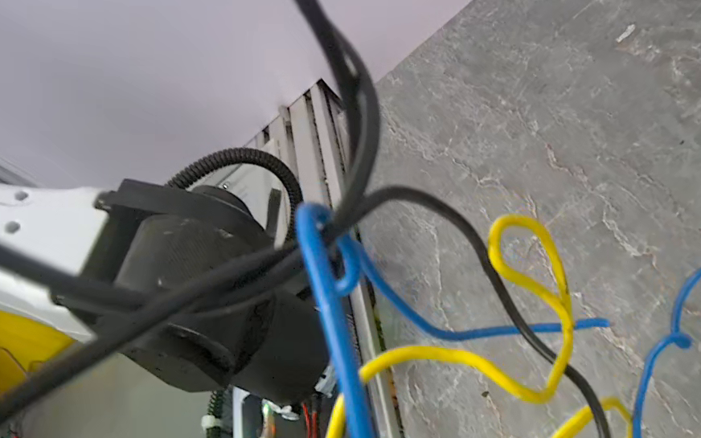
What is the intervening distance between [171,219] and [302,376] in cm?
11.8

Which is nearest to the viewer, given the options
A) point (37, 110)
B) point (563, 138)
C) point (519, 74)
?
point (563, 138)

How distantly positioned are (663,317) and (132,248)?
251 millimetres

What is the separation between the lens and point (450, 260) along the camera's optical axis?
34.6cm

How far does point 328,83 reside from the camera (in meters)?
0.61

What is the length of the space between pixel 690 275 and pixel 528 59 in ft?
0.71

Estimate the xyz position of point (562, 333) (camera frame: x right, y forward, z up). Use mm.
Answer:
(112, 263, -56)

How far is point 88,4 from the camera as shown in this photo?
1.805 feet

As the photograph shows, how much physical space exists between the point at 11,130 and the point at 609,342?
0.59 metres

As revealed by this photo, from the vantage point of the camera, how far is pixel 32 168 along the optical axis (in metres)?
0.64

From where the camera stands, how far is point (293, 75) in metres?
0.60

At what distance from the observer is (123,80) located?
1.954 feet

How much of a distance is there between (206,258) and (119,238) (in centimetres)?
4.1

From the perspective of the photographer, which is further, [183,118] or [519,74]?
[183,118]

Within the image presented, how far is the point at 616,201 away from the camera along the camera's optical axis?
0.922ft

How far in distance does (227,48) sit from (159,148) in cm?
13.1

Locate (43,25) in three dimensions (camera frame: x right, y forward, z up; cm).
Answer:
(-25.1, 56.1, 15.0)

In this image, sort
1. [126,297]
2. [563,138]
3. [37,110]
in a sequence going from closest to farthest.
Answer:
[126,297]
[563,138]
[37,110]

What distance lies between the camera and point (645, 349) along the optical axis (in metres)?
0.23

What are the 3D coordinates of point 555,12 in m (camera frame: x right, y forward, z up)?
(0.158, 0.408, 0.147)

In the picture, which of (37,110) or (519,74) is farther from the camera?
(37,110)

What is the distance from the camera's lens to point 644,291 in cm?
24.3
